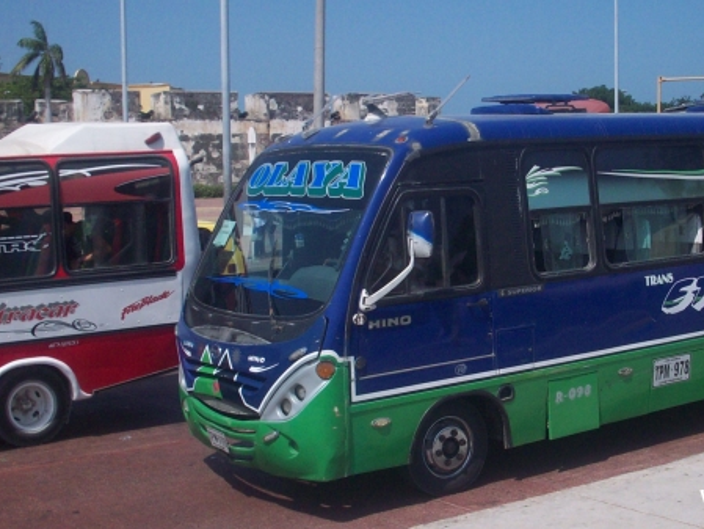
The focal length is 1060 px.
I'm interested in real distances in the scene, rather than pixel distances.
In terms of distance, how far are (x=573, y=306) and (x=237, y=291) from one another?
262 centimetres

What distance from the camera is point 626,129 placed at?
29.1 ft

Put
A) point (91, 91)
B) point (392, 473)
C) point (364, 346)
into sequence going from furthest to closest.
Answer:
point (91, 91), point (392, 473), point (364, 346)

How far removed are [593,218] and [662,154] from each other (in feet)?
3.60

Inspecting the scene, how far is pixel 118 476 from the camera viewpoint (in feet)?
28.6

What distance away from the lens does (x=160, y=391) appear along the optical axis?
12294 mm

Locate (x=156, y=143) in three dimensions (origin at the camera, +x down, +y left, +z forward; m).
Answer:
(-1.18, 1.90, 10.58)

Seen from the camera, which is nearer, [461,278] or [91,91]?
[461,278]

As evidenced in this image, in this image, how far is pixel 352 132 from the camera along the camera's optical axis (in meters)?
8.10

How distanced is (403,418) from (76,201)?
4.20m

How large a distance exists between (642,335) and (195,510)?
388cm

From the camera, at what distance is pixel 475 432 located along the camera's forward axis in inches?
315

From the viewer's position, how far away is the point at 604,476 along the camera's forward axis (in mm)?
8335

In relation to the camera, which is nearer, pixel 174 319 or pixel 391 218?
pixel 391 218

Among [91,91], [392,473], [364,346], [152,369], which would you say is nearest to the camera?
[364,346]

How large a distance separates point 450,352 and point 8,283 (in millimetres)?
4259

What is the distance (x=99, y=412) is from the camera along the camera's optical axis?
37.2 ft

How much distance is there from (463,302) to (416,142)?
3.94 feet

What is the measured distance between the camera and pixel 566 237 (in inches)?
331

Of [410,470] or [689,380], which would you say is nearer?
[410,470]

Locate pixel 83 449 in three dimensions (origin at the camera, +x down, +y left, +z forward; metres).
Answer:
(1.65, 2.38, 9.72)

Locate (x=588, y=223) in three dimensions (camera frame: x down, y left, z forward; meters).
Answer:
(-0.33, -1.92, 8.53)

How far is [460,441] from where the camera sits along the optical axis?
793 cm
